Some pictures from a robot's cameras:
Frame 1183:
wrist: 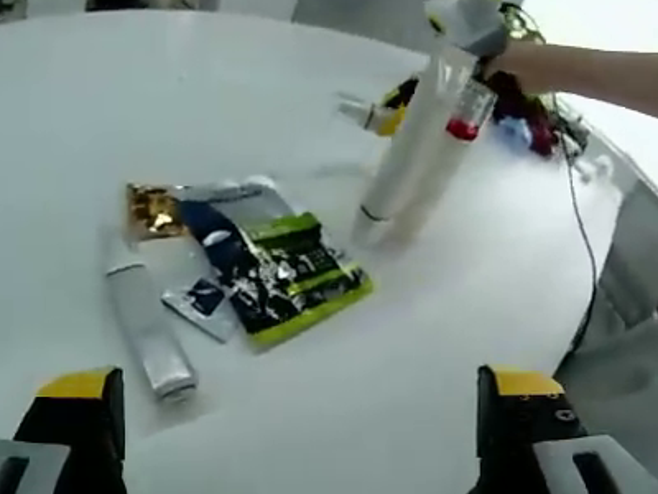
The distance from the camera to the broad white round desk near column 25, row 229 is 8 in.
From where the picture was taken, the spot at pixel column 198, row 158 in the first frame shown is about 13 in away.
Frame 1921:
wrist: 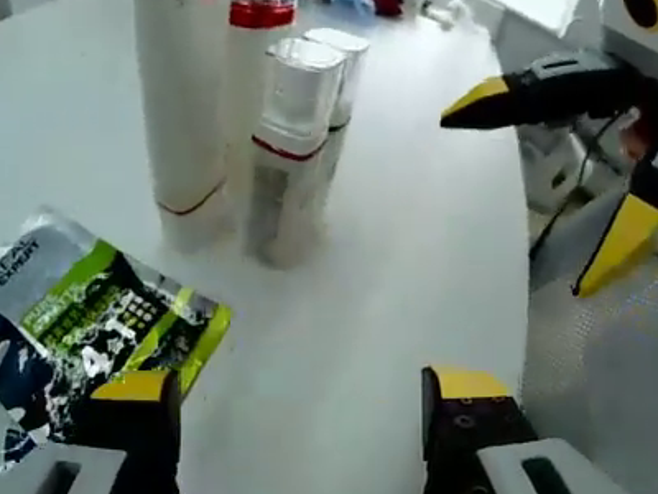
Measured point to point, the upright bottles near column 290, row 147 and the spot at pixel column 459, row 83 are 20 in apart.
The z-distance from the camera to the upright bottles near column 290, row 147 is 5 in.
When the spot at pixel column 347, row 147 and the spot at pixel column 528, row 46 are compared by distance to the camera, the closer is the spot at pixel column 347, row 147.
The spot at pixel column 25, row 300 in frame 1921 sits 5 in from the camera.
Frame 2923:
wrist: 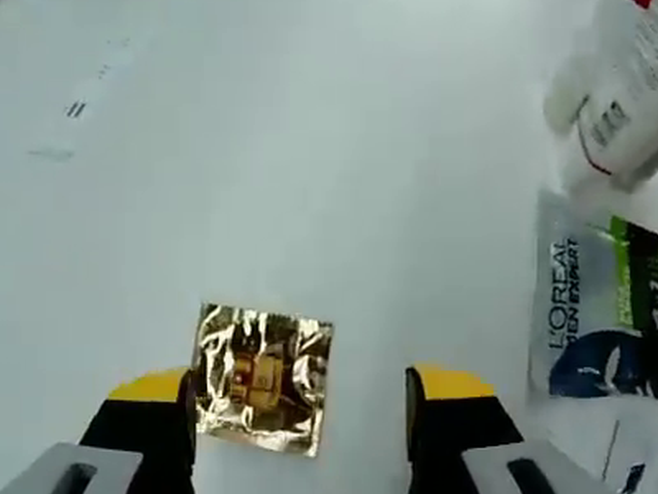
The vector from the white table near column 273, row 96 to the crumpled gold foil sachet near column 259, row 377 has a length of 6 in.
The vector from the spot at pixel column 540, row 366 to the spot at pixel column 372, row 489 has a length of 4 in.
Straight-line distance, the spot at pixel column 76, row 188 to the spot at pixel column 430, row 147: 9 in.
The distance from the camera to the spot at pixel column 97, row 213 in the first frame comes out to 9 in.
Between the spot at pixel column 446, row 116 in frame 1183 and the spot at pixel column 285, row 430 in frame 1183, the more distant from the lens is the spot at pixel column 446, row 116 in frame 1183.
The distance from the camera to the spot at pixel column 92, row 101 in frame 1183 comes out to 13 in.
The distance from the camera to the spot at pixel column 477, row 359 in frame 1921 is 8 in.
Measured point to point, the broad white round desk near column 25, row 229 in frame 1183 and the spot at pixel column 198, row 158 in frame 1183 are 7 in apart.
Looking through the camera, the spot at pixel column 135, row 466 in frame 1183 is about 5 in away.
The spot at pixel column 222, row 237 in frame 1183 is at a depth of 10 in.
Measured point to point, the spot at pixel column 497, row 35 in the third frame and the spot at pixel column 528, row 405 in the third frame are 11 in apart.
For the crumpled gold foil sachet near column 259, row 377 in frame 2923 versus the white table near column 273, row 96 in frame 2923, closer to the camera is the crumpled gold foil sachet.
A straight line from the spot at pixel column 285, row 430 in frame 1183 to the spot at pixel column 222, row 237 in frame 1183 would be 6 in long.
